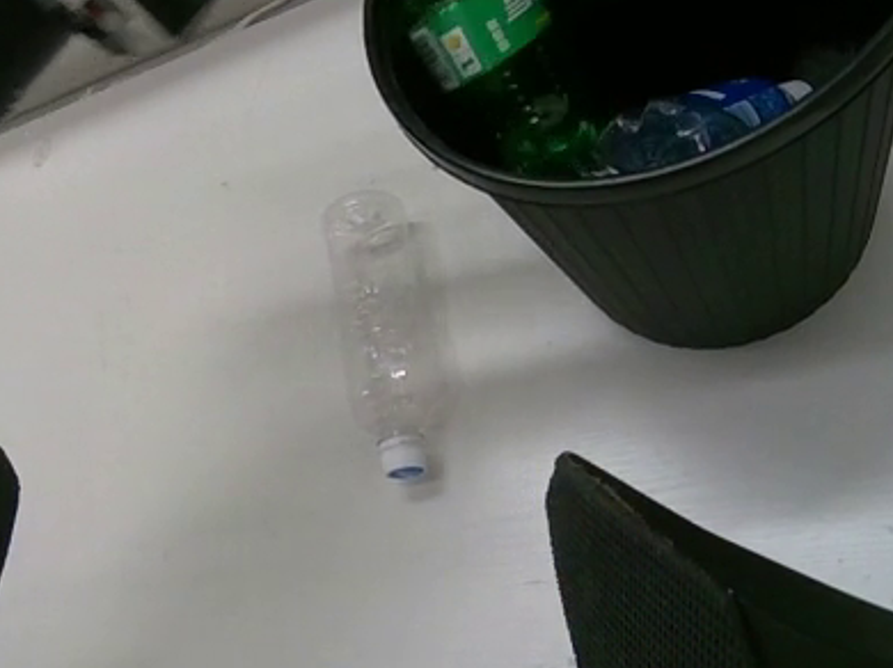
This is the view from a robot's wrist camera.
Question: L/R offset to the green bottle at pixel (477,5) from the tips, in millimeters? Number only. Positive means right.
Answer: 78

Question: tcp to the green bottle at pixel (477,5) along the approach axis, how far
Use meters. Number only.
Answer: 0.306

